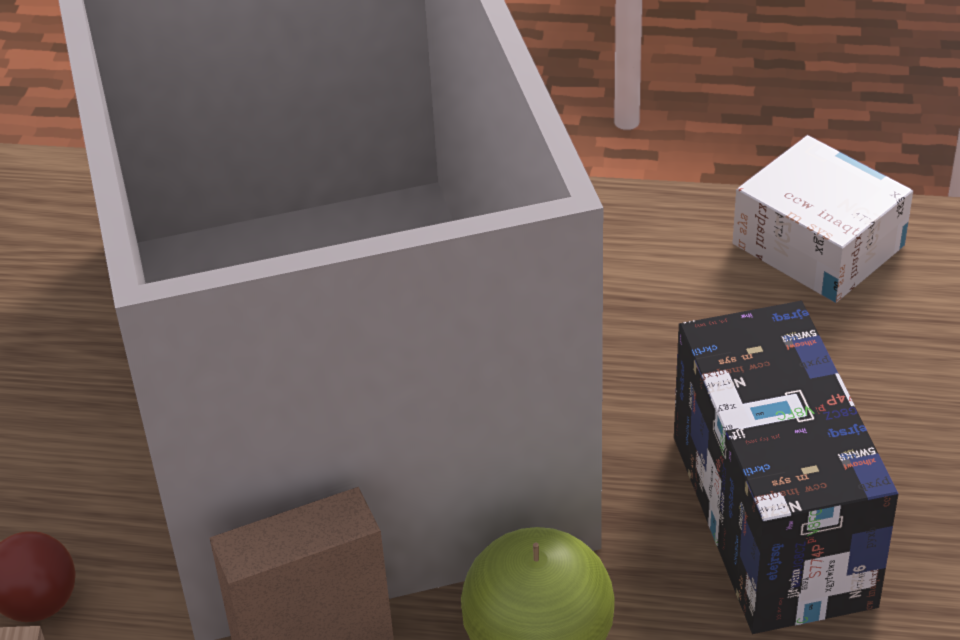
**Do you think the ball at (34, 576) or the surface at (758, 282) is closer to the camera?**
the ball at (34, 576)

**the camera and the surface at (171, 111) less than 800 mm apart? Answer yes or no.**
no

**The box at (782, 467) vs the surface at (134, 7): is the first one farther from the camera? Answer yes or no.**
no

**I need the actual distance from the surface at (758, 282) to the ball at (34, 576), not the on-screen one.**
approx. 426 mm

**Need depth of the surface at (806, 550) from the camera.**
approx. 860 mm

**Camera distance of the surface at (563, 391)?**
approx. 853 mm

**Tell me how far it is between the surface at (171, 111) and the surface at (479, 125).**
approx. 192 mm

